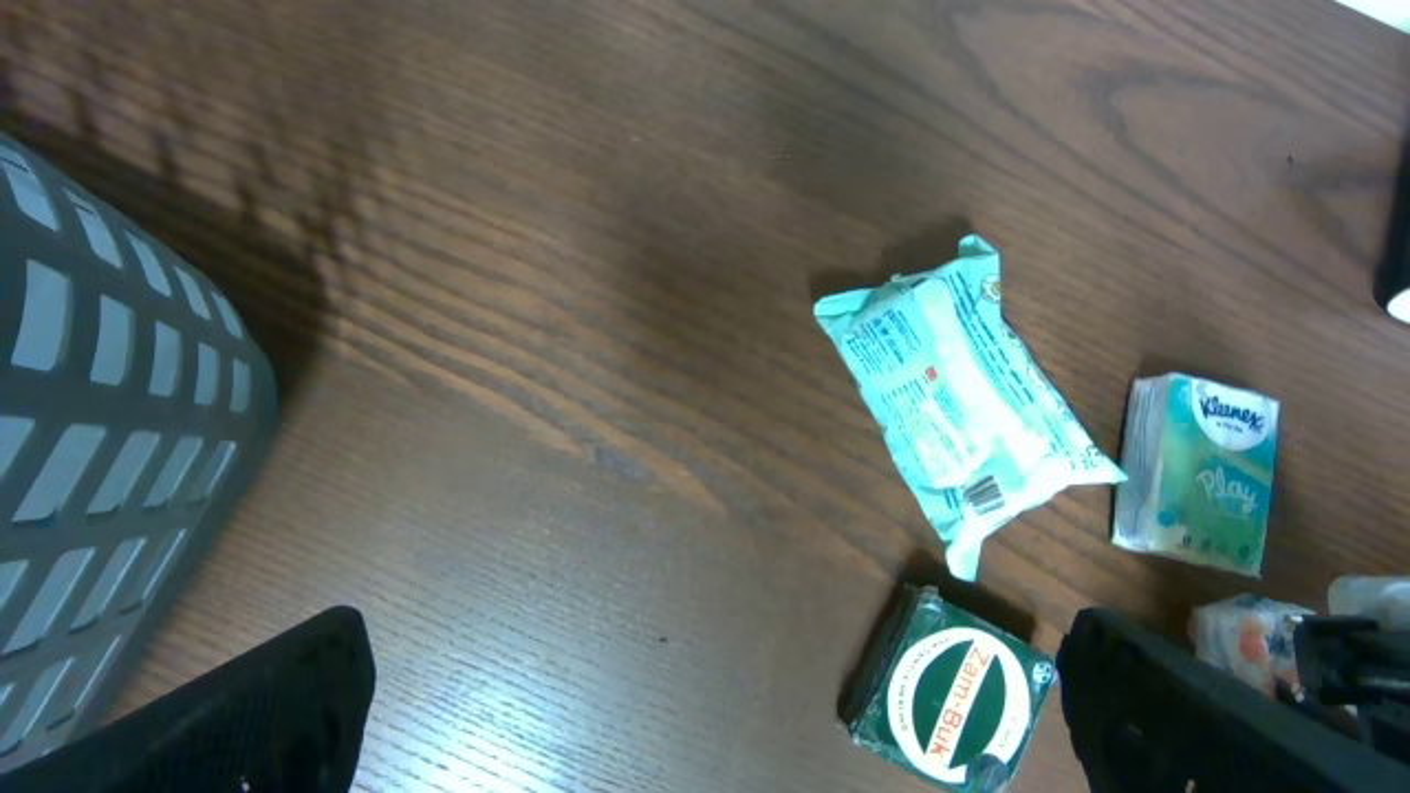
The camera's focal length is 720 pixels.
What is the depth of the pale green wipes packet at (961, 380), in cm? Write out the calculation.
Actual span ≈ 10.0 cm
Opposite edges: (907, 277), (1029, 508)
Apparent span = sqrt((1029 - 907)^2 + (508 - 277)^2) = 261 px
Distance = focal length * actual span / apparent span = 720 * 10.0 / 261 = 27.6 cm
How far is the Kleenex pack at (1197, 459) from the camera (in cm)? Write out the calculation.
Actual span ≈ 7.3 cm
Opposite edges: (1184, 557), (1209, 381)
Apparent span = sqrt((1209 - 1184)^2 + (557 - 381)^2) = 178 px
Distance = focal length * actual span / apparent span = 720 * 7.3 / 178 = 29.5 cm
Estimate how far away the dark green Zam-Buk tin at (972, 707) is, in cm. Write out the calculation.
Actual span ≈ 6.6 cm
Opposite edges: (869, 653), (1029, 737)
Apparent span = sqrt((1029 - 869)^2 + (737 - 653)^2) = 181 px
Distance = focal length * actual span / apparent span = 720 * 6.6 / 181 = 26.3 cm
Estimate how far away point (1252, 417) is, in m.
0.291
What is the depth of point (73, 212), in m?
0.165
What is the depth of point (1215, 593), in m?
0.310
